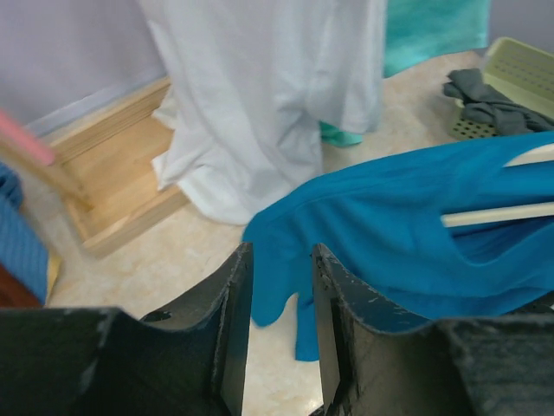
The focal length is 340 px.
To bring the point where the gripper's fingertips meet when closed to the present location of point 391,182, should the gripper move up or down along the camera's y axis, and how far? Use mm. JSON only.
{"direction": "up", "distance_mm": 34}

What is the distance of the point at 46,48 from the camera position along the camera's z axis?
2.018ft

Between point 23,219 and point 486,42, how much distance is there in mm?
707

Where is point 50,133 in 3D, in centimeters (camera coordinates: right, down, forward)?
(-49.0, -15.8, 70.9)

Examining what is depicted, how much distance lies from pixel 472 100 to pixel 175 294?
0.600 meters

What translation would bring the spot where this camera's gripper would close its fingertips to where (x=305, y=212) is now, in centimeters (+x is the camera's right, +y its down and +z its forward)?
(1.4, -1.7, 6.4)

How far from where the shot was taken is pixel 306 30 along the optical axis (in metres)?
0.314

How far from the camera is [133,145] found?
670mm

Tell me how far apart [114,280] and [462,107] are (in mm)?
663

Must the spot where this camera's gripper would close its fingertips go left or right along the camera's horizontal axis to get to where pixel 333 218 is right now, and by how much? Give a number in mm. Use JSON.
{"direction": "right", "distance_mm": 32}

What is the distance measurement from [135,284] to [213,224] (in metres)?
0.163

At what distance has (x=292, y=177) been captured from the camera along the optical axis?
529 mm

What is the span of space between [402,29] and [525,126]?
30.4 centimetres

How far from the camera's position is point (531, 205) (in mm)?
220

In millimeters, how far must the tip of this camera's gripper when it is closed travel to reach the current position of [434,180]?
100

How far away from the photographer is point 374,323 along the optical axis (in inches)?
2.68

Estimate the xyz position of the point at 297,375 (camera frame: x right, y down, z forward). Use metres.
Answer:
(0.024, 0.248, 0.499)

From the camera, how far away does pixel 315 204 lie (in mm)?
206

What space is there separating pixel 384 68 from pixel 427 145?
0.916 ft

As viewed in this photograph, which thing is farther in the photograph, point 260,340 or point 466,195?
point 260,340

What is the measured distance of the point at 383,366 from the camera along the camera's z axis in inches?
1.94

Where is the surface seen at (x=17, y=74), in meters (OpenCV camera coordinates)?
(-0.490, -0.250, 0.622)

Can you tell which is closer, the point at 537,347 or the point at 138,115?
the point at 537,347

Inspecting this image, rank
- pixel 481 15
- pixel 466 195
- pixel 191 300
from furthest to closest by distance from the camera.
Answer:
pixel 481 15 → pixel 466 195 → pixel 191 300

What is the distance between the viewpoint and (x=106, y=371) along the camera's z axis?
33 mm

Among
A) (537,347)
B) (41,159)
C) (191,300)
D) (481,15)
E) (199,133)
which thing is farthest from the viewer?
(199,133)

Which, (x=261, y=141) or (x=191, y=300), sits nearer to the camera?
(x=191, y=300)
